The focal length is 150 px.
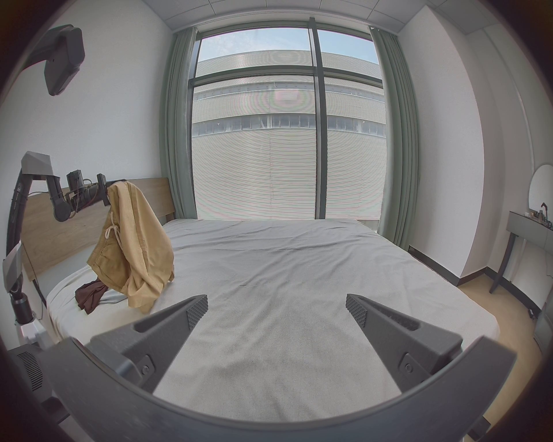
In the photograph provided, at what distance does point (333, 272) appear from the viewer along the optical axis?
1.979 ft

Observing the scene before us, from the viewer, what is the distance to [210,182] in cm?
154.4

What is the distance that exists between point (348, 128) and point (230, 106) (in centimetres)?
128.3

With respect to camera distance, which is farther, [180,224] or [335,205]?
[335,205]

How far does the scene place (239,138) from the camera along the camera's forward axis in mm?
1432

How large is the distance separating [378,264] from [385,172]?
4.142ft

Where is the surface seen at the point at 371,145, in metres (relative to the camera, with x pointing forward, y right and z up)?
(1.315, 1.010, 0.806)

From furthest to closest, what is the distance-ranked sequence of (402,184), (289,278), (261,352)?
(402,184), (289,278), (261,352)

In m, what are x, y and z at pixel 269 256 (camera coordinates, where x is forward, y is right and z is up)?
(0.765, -0.036, -0.180)

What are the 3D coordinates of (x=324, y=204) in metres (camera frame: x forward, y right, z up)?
(1.465, 0.485, 0.172)

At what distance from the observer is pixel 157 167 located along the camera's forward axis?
4.278 feet

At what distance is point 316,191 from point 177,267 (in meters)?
1.399

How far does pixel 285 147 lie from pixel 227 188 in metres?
0.752

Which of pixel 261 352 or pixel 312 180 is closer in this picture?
pixel 261 352

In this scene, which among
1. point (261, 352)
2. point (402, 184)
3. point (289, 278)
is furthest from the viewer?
point (402, 184)

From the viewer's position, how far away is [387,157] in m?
1.243

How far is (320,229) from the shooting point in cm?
115.4

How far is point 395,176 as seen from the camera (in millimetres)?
1231

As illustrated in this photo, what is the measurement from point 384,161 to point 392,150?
181mm

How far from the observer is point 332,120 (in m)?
1.288

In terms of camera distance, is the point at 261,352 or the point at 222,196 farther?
the point at 222,196

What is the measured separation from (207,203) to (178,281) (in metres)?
1.205

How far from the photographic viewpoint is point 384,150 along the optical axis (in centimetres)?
131.2
